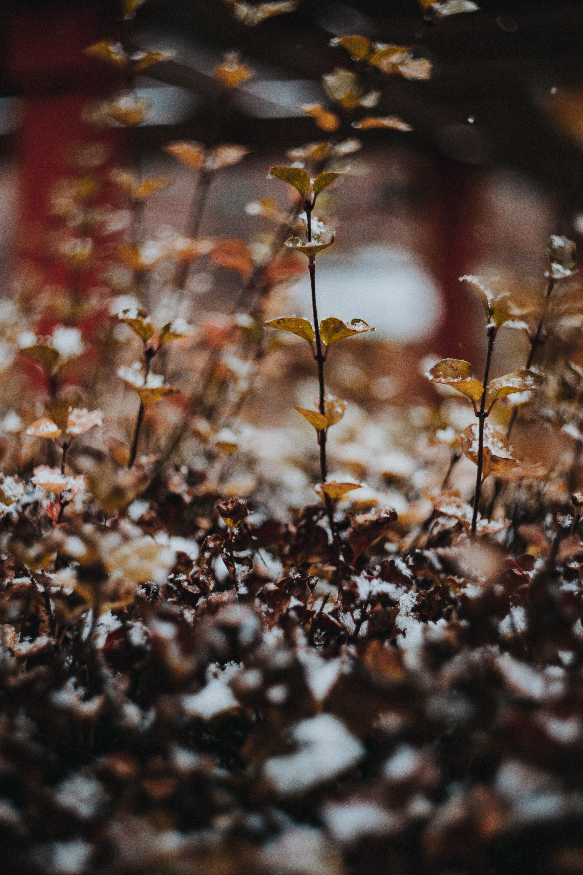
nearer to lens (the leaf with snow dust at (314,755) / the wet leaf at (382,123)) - The leaf with snow dust.
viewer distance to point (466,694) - 22.0 cm.
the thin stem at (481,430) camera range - 28.4 cm.
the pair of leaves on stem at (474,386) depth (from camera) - 28.4 cm.
